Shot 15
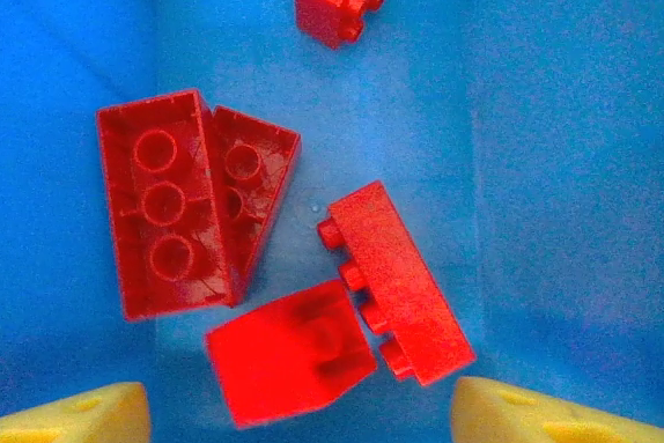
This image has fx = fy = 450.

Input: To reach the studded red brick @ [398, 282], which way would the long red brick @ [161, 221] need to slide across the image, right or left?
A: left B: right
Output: B
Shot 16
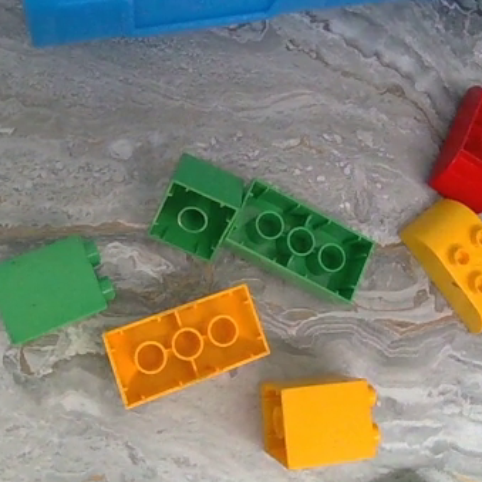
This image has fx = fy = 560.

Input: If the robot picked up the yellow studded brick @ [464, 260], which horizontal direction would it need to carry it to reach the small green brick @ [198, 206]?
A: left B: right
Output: A
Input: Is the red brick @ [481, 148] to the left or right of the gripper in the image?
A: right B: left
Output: A
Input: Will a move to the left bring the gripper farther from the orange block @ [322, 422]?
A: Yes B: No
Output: A
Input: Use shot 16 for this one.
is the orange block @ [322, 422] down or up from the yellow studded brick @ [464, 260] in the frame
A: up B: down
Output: B
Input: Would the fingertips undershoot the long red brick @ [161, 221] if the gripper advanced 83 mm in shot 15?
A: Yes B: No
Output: B
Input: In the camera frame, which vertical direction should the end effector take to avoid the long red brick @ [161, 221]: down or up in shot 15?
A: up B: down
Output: B
